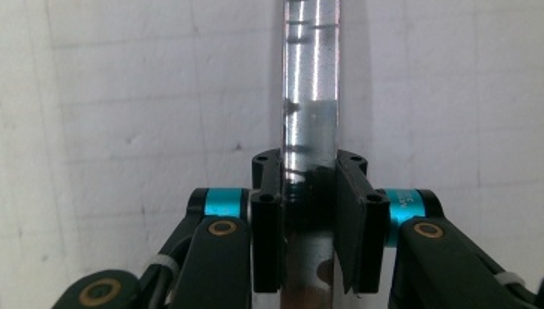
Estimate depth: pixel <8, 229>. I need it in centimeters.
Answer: about 11.5 cm
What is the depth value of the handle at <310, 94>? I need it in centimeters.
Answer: about 8.8 cm
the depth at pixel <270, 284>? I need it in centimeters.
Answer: about 7.2 cm
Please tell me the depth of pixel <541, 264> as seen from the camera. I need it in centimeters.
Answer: about 11.5 cm
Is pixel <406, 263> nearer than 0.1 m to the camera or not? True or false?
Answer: true
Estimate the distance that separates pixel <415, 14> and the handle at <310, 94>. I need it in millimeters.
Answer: about 53 mm
